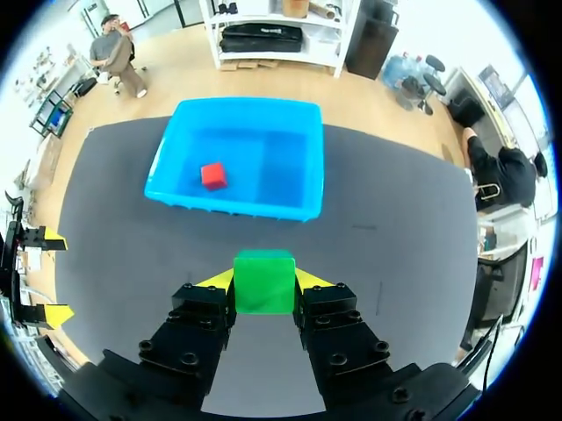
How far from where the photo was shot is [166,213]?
0.893 feet

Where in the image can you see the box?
(228,200)

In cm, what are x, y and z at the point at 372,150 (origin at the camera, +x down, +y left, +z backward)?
(-10.2, -19.2, -30.3)

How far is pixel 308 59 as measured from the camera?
3.994 ft

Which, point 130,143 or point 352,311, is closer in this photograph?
point 352,311

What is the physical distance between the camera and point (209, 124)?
0.29 meters

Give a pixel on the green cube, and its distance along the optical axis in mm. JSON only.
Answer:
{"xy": [263, 281], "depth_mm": 92}

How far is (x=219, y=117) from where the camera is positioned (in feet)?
0.91

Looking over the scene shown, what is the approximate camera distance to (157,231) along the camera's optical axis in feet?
0.87

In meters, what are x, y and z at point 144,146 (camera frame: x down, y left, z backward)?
(-0.121, 0.266, -0.311)

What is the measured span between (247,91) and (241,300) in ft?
4.99

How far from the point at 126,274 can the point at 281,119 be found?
14.99 inches

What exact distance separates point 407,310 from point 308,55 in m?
1.78

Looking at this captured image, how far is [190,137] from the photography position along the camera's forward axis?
29.5 centimetres

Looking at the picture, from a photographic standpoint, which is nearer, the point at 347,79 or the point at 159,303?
the point at 159,303

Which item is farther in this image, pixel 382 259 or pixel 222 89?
pixel 222 89

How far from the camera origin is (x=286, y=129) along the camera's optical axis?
0.30 m

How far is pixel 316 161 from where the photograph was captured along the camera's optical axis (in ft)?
0.71

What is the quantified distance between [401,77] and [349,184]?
1.87 meters
